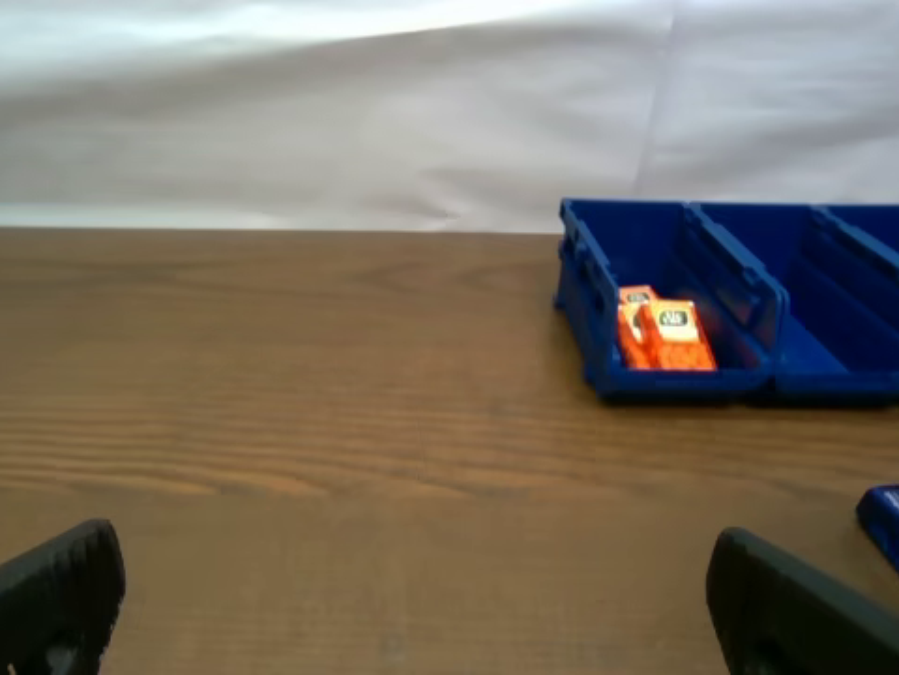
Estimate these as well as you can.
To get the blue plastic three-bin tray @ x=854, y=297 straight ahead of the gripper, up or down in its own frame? down
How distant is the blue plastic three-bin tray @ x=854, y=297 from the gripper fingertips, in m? 0.446m
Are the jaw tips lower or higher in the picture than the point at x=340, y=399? lower
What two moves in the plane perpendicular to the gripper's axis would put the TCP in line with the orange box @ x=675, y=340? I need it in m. right by 0.154m, then down by 0.097m
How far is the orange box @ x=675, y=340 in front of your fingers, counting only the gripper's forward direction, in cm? 28.1cm
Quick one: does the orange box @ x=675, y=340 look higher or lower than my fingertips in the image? higher
